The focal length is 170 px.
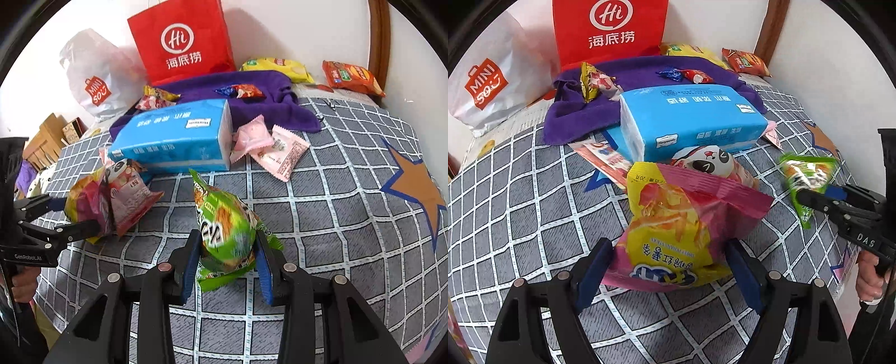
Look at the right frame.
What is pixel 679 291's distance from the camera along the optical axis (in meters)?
0.118

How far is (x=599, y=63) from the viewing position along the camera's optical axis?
0.847 ft

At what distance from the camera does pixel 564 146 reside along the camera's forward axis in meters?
0.179

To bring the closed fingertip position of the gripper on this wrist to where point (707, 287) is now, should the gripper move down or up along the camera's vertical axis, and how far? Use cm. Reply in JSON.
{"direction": "down", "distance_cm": 3.9}

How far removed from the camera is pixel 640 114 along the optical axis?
0.136 metres

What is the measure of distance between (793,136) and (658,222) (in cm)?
32.6

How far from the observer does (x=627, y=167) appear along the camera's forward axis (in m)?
0.142

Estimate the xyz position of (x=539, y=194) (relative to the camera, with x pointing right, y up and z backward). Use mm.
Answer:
(-141, 0, -149)

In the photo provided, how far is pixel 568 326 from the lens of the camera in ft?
0.130

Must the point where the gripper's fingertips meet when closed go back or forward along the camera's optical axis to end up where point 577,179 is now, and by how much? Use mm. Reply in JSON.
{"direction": "forward", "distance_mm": 32}

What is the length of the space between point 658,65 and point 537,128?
0.927ft

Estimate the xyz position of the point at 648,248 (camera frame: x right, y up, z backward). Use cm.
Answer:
(-1.1, -2.9, -9.1)

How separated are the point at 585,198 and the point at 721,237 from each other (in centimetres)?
12.8

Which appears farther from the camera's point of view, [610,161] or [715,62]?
[715,62]

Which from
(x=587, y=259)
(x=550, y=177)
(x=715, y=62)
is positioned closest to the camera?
(x=587, y=259)

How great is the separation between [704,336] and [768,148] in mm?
252

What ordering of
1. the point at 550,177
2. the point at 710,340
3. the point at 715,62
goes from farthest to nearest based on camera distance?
1. the point at 715,62
2. the point at 550,177
3. the point at 710,340

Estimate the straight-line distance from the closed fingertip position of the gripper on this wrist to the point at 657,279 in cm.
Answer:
3.8

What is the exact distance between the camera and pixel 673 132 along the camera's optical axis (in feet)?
0.434

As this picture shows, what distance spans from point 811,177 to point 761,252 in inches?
3.92

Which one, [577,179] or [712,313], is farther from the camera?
[577,179]

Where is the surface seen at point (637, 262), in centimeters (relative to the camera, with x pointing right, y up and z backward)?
(-1.8, -4.0, -9.4)

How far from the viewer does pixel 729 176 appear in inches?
4.72

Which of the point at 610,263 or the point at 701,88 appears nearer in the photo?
the point at 610,263

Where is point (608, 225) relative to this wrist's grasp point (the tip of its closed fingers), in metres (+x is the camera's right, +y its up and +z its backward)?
(-0.053, 0.008, -0.013)

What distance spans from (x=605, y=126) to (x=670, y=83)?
17.7cm

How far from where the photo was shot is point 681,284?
102mm
